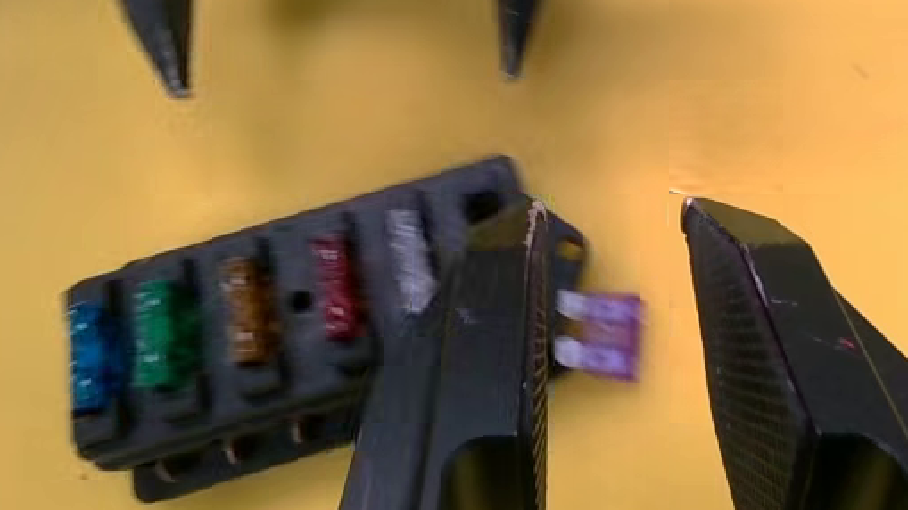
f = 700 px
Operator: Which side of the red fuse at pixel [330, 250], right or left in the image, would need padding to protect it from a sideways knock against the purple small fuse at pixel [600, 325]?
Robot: right
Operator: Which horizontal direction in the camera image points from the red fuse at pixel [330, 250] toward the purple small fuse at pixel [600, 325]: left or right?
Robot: right
